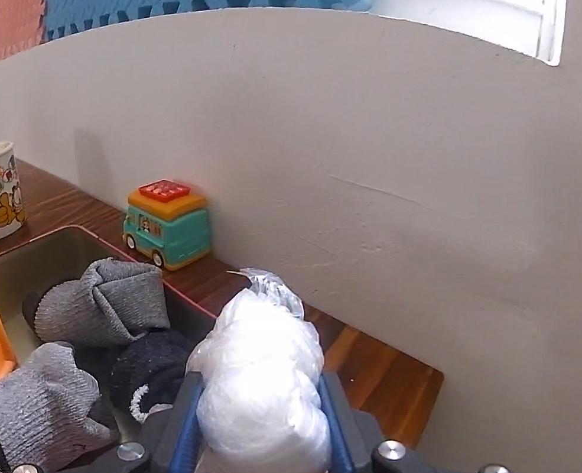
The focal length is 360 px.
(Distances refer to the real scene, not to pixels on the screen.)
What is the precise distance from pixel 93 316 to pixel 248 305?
10.2 cm

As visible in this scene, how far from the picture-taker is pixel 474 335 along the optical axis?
0.724 feet

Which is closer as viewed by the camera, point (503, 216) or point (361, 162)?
point (503, 216)

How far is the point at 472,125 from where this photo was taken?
0.182m

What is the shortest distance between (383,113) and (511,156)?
81 mm

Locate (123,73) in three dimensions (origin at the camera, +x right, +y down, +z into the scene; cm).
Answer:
(-16.9, -17.9, 32.6)

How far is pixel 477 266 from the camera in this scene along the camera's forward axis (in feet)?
0.680

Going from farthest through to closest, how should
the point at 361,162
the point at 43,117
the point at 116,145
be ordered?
the point at 43,117 > the point at 116,145 > the point at 361,162

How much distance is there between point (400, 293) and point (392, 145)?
0.101m

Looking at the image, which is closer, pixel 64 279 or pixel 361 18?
pixel 361 18

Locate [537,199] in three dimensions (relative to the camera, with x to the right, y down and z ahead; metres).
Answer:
(0.142, -0.026, 0.173)

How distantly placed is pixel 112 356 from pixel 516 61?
270 millimetres

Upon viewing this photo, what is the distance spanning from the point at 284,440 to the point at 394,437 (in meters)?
0.152

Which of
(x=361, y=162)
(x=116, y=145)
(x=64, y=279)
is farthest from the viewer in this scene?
(x=116, y=145)

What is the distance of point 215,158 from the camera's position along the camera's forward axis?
0.299 metres

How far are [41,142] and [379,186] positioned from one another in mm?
568

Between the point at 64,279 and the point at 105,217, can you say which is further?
the point at 105,217

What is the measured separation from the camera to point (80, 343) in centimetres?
17.2

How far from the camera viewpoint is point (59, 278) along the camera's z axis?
255mm

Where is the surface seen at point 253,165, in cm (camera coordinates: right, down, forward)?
(-2.9, -5.6, 28.0)

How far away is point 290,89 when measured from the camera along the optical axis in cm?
23.9

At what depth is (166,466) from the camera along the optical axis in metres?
0.062

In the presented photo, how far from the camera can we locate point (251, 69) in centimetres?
24.9
